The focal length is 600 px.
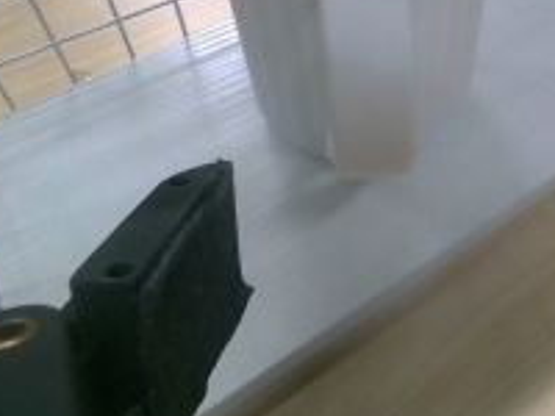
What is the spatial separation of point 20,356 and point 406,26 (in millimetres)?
97

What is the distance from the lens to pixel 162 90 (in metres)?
0.252

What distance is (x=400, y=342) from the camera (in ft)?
0.612

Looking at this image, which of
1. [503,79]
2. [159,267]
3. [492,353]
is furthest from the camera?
[503,79]

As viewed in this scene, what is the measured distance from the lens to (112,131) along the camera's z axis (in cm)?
24.1

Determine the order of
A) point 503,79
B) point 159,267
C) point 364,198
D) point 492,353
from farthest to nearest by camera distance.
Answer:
point 503,79 → point 364,198 → point 492,353 → point 159,267

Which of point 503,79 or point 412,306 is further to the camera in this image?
point 503,79

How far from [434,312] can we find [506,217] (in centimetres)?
4.1

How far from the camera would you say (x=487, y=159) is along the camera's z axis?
8.07 inches

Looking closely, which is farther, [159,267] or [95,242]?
[95,242]

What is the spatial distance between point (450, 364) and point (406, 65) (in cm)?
9.7

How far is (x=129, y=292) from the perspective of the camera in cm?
7.1

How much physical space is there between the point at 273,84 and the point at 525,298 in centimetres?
10.8

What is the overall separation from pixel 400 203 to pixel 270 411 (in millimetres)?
76

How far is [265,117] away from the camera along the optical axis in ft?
0.765

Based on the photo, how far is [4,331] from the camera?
0.072 m

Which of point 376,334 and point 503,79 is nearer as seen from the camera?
point 376,334

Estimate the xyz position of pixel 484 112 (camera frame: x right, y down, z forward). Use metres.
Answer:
(0.079, -0.036, 0.218)

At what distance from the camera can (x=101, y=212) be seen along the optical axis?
0.218 m

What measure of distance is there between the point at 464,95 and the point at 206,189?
0.498 ft

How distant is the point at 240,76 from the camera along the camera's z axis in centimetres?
25.0

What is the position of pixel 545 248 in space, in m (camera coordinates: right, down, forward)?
(0.092, 0.014, 0.197)

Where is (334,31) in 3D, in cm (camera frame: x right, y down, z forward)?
(1.3, -3.9, 12.9)
